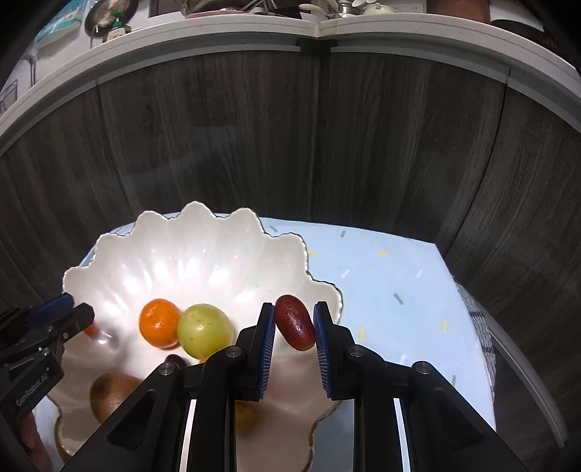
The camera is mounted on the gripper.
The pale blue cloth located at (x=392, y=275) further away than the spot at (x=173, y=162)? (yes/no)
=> No
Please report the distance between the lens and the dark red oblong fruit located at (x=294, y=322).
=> The z-distance from the camera to the dark red oblong fruit located at (x=294, y=322) is 10.7 centimeters.
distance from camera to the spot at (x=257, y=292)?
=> The distance between the lens and the spot at (x=257, y=292) is 21.3 centimeters.
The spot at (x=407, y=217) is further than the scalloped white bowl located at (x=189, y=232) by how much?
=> The camera's distance to the spot at (x=407, y=217) is greater than its distance to the scalloped white bowl located at (x=189, y=232) by 12.7 centimeters.
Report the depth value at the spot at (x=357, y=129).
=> The depth of the spot at (x=357, y=129) is 37.0 centimeters.
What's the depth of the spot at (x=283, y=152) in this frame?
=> Relative to the camera, the spot at (x=283, y=152) sits at a depth of 47.9 centimeters.
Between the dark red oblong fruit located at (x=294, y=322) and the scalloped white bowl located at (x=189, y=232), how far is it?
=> The Euclidean distance from the scalloped white bowl located at (x=189, y=232) to the dark red oblong fruit located at (x=294, y=322) measures 17.3 centimeters.
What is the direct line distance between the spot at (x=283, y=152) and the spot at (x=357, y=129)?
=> The real-world distance between the spot at (x=283, y=152) and the spot at (x=357, y=129) is approximately 18.0 centimeters.
